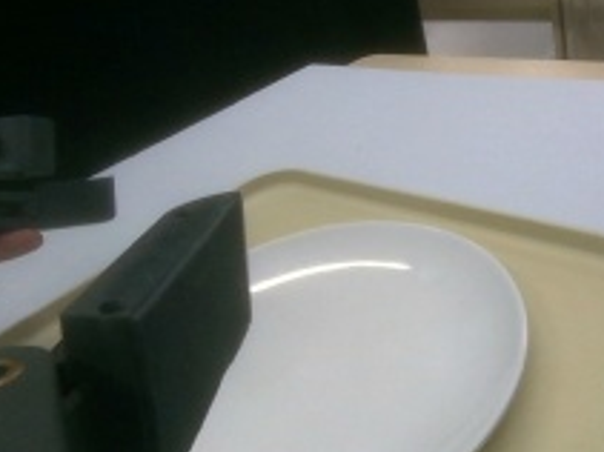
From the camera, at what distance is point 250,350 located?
324mm

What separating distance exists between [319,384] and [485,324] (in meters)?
0.08

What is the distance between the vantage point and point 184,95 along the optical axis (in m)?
0.79

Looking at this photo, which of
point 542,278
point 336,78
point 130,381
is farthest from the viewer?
point 336,78

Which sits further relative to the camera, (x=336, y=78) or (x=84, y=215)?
(x=336, y=78)

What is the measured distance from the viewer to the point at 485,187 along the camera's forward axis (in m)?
0.39

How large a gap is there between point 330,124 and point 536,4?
2.618 ft

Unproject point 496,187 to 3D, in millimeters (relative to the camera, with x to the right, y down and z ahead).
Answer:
(123, -24, 380)

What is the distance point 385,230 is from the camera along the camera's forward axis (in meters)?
0.36

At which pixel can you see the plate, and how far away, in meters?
[373, 344], 0.297 meters

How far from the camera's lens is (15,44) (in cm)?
66.9

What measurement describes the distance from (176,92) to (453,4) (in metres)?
0.71

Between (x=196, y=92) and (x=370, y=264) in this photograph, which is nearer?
(x=370, y=264)

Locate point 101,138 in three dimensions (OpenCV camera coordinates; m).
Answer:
(-0.221, -0.100, 0.742)

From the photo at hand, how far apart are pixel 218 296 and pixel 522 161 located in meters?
0.34

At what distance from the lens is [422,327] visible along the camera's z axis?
0.30m

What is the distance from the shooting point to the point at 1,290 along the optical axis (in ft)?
1.50

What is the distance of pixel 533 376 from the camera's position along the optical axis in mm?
253
